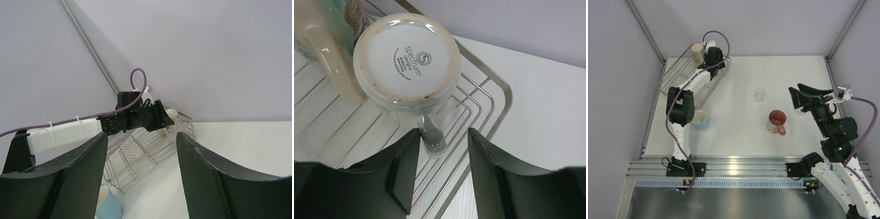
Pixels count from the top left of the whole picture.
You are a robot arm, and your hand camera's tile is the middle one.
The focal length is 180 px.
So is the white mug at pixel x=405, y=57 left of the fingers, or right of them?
Left
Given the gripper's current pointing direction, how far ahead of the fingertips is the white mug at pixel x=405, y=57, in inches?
1.4 inches
